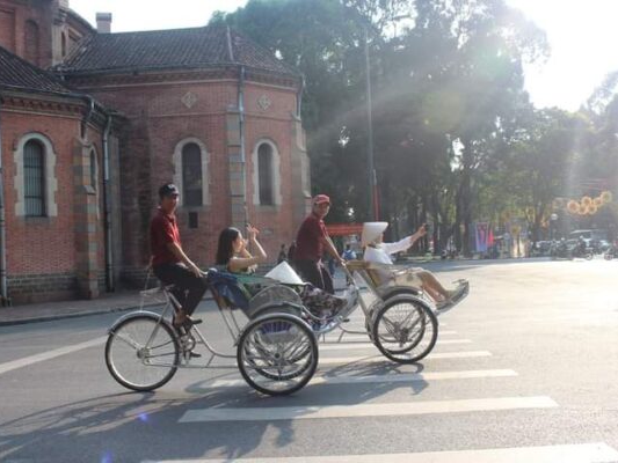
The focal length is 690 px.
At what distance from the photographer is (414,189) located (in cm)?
4956

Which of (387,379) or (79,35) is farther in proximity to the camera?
(79,35)

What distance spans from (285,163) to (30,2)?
11.5 metres

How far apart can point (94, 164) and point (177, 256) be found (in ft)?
61.9

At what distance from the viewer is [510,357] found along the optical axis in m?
8.27

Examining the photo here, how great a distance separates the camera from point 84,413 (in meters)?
6.27

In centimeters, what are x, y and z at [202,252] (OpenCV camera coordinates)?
(-406, 82, 2636)

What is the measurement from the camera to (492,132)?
4766 cm

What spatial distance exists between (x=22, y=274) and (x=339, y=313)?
16.3m

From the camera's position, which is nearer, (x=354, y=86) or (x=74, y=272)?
(x=74, y=272)

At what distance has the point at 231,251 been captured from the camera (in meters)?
7.49

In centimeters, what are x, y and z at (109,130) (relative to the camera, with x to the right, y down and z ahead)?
(-737, -375, 2567)

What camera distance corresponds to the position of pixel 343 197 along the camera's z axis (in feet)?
150

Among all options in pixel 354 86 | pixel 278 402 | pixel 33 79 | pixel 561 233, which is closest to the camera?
pixel 278 402

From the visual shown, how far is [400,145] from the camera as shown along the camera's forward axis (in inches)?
1754

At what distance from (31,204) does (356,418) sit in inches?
741

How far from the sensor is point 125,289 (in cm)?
2613

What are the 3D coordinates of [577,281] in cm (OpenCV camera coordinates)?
(804, 151, 2043)

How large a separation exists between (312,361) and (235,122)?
2030 centimetres

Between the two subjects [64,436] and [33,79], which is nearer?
[64,436]

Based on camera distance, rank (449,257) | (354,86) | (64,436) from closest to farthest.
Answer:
(64,436)
(354,86)
(449,257)

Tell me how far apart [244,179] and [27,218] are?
7.89m

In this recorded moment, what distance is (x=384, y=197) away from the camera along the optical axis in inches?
1889
